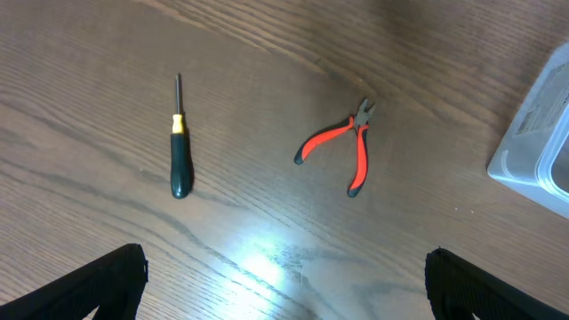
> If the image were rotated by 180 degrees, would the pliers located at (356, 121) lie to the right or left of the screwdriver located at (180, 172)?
Left.
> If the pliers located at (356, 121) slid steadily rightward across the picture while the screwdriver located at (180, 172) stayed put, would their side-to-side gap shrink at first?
No.
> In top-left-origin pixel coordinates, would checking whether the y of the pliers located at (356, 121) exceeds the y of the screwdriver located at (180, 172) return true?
No.
